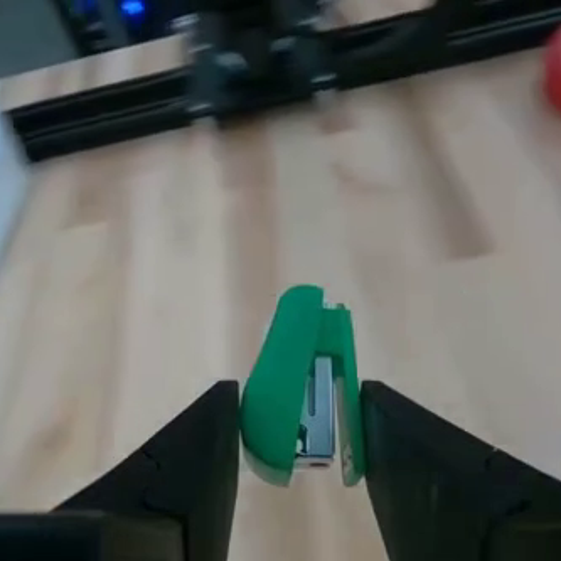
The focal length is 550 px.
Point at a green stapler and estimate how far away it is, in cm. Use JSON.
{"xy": [299, 391], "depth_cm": 9.9}
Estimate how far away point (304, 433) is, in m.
0.10
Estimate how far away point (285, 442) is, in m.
0.09
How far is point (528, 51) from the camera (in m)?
0.46
